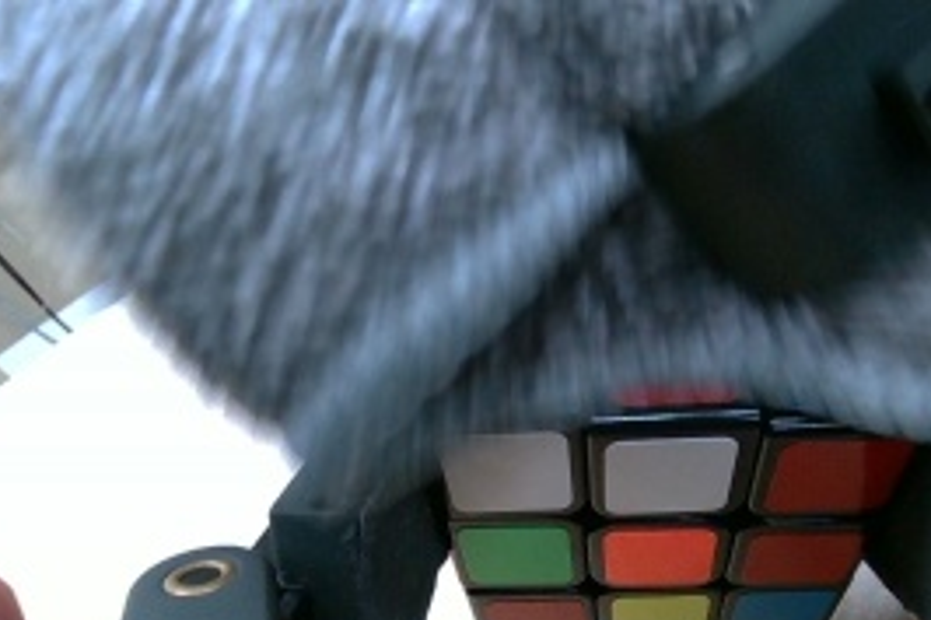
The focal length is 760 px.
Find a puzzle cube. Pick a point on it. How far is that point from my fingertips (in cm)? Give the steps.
Where the fingertips would meet: at (644, 470), depth ≈ 11.4 cm
Puzzle cube: at (663, 534), depth ≈ 11.6 cm
Forward = object depth - fingertip depth = 11.6 - 11.4 = 0.2 cm
Right of the fingertips ≈ 0.3 cm
Down from the fingertips ≈ 1.0 cm
Distance = sqrt(forward^2 + right^2 + down^2) = sqrt(0.2^2 + 0.3^2 + 1.0^2) = 1.1 cm
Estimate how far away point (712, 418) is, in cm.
10.4
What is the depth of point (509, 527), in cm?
11.6
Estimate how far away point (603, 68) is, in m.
0.060
